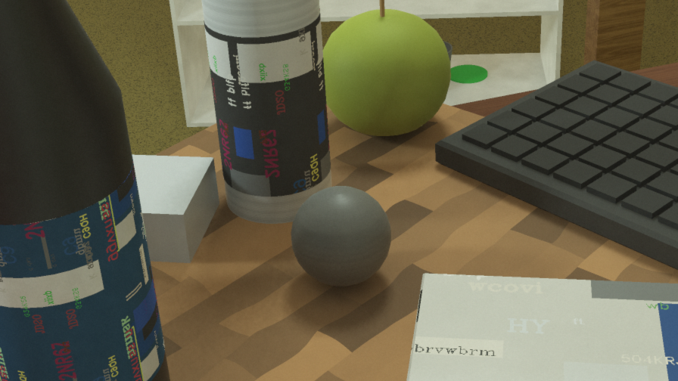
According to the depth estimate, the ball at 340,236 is 0.466 m from the camera.
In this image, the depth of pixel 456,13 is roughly 2.202 m.
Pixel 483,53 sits 2.600 m from the camera.
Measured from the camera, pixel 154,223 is 0.507 m away.
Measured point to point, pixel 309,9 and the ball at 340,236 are 0.103 m apart.
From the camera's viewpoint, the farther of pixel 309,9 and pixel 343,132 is pixel 343,132.
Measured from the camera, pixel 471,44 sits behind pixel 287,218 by 2.109 m.
